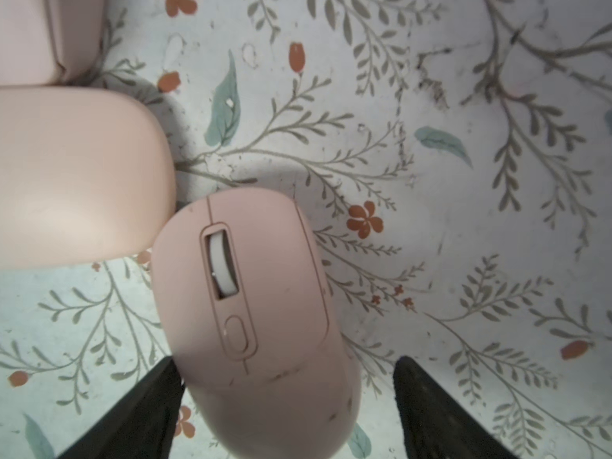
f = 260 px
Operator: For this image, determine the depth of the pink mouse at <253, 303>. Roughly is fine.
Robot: 78 millimeters.
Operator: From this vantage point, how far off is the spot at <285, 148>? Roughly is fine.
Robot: 102 millimeters.
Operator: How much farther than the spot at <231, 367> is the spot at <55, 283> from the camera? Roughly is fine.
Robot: 33 millimeters.
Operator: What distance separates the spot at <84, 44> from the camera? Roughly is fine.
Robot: 85 millimeters.
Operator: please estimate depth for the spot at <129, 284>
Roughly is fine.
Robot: 112 millimeters.
